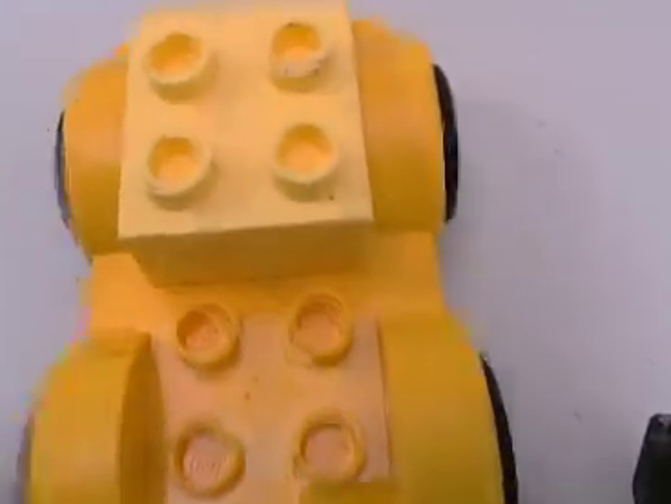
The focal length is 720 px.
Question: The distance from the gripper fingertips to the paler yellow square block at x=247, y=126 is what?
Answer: 1.8 inches

